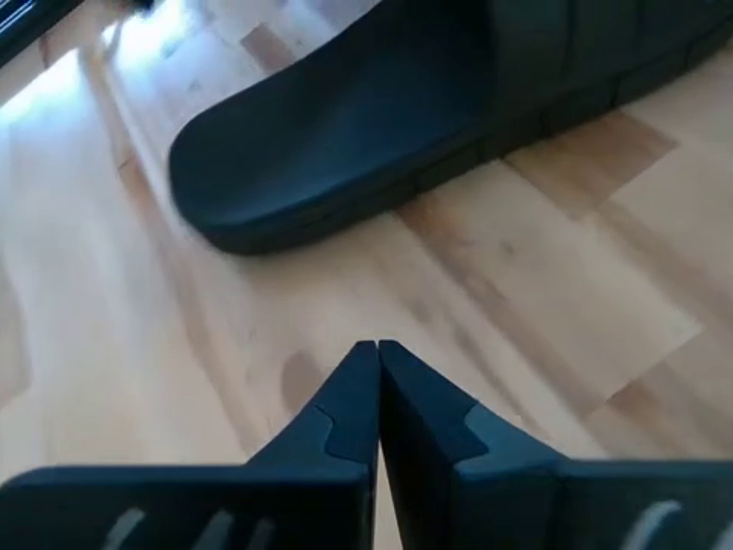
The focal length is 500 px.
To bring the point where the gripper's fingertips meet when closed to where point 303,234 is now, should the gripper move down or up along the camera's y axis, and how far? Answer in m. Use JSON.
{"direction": "up", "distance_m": 0.035}

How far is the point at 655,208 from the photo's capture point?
16.3 cm

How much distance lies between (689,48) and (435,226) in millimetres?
103

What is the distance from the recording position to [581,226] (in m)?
0.169

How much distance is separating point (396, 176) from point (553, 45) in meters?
0.066

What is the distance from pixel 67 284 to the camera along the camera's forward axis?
0.247 m

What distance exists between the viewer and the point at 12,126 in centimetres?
35.6

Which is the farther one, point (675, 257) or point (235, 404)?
point (235, 404)

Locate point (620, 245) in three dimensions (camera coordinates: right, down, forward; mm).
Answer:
(80, -9, 161)

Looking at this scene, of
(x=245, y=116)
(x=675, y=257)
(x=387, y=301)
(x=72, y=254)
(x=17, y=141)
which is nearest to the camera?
(x=675, y=257)

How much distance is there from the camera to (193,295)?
21.3 centimetres

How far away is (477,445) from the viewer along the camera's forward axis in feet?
0.208

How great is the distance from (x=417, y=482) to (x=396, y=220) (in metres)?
0.132

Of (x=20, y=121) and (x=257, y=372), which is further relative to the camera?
(x=20, y=121)

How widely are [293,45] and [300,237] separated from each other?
135 mm

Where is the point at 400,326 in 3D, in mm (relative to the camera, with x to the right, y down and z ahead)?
(12, 18, 174)

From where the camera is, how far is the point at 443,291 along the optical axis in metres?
0.174

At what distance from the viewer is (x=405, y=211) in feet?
0.642

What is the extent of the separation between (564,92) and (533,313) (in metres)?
0.076

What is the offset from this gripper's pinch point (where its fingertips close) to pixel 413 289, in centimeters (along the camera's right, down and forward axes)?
(1.3, -1.4, 6.9)

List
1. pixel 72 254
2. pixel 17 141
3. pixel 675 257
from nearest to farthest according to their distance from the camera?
pixel 675 257 → pixel 72 254 → pixel 17 141

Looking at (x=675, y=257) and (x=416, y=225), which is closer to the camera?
(x=675, y=257)

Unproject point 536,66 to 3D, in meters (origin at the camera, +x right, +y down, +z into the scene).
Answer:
(0.054, -0.066, 0.160)

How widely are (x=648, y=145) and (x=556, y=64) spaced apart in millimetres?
44

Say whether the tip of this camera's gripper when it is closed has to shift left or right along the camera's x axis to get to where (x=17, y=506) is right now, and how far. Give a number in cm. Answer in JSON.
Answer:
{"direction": "left", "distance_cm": 2.9}

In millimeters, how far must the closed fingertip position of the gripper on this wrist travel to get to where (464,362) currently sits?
58

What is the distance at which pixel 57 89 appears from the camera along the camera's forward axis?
35.6 cm
